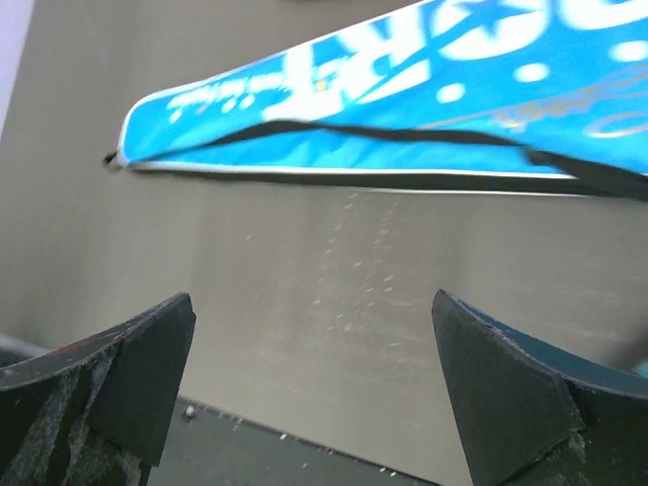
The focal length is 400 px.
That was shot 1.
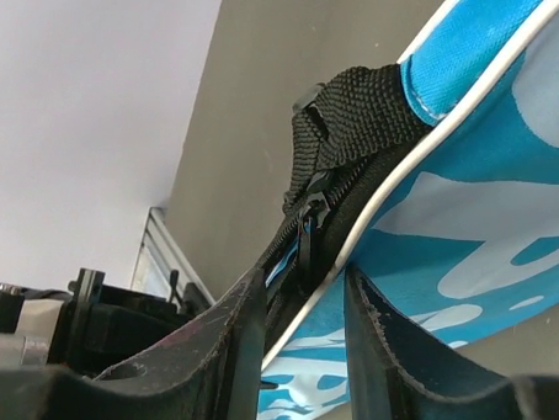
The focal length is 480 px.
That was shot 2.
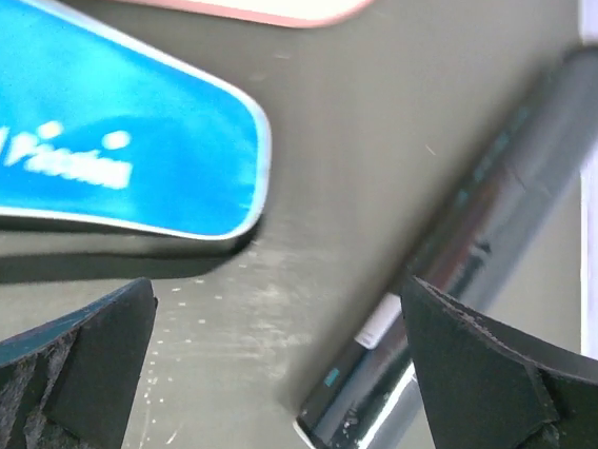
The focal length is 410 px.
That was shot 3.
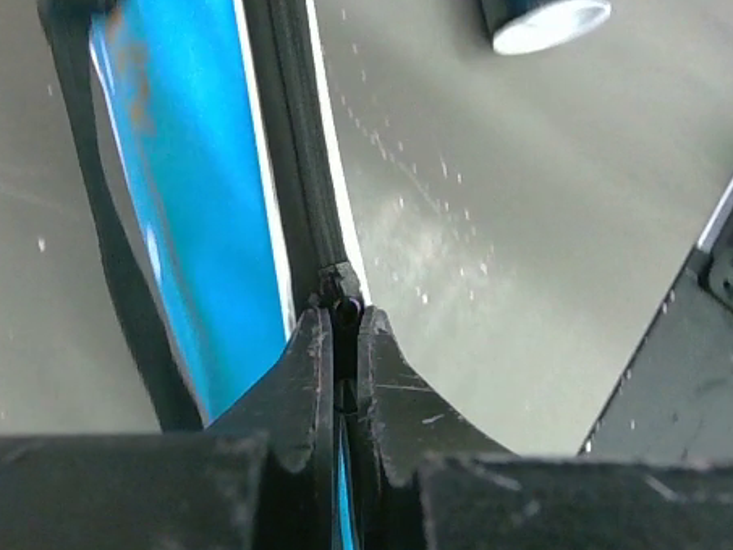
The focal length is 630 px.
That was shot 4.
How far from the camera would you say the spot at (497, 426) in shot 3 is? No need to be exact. approx. 85mm
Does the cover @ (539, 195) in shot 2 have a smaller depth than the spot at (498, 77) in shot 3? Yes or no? yes
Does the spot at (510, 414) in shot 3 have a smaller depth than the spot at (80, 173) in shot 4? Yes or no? yes
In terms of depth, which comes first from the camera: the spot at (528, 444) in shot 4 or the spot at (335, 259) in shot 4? the spot at (335, 259) in shot 4
